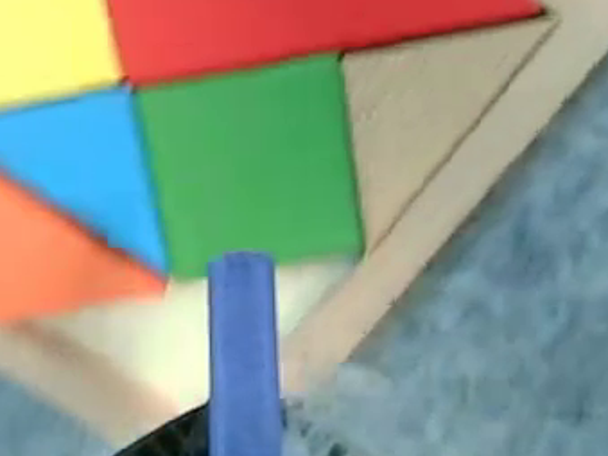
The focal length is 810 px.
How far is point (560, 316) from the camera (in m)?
0.160
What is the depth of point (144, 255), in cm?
14.9
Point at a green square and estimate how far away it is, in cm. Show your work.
Position in the image: (248, 148)
Edge pixels: (154, 182), (349, 154)
Apparent size = √((349 - 154)² + (182 - 154)²) = 197 px
Physical size ≈ 3.4 cm
Depth = focal length · physical size / apparent size = 810 · 3.4 / 197 = 14.0 cm
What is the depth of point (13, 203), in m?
0.146
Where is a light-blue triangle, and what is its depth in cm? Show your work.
Position in the image: (74, 151)
Edge pixels: (51, 204), (126, 90)
Apparent size = √((126 - 51)² + (204 - 90)²) = 136 px
Physical size ≈ 2.5 cm
Depth = focal length · physical size / apparent size = 810 · 2.5 / 136 = 14.9 cm
